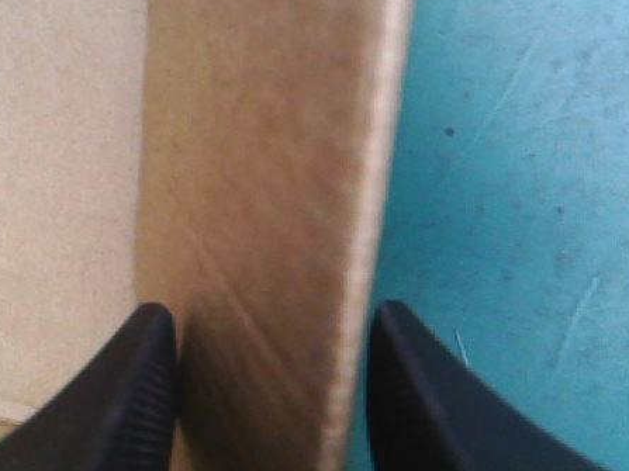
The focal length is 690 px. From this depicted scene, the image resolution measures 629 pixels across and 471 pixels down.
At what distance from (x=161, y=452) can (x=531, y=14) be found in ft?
0.40

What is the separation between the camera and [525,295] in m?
0.18

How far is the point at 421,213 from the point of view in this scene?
0.18 metres

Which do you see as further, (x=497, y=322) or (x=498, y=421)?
(x=497, y=322)

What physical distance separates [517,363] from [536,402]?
0.01 m

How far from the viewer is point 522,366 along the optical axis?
182 millimetres

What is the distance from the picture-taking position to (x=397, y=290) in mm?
183

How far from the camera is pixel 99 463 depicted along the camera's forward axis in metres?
0.07

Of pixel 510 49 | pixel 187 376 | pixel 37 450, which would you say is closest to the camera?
pixel 37 450

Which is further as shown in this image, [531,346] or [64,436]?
[531,346]

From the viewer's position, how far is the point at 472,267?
178 millimetres

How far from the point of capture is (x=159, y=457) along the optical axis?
0.352 ft

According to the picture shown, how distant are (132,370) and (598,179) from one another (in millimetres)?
121

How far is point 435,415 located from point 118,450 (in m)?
0.04

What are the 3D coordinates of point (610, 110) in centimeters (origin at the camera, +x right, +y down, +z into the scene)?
(6.7, -2.9, 16.4)

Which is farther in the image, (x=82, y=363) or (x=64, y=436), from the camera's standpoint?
(x=82, y=363)

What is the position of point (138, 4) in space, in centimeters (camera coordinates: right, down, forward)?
(-4.5, -5.9, 17.2)

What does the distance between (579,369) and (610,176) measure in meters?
0.05

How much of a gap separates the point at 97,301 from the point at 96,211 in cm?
2.6

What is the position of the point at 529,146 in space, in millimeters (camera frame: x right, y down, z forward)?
(51, -21, 168)

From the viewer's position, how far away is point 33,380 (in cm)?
20.5

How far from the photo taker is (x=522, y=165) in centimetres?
17.0

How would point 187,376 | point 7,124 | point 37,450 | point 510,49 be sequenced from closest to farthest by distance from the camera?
point 37,450 → point 187,376 → point 510,49 → point 7,124
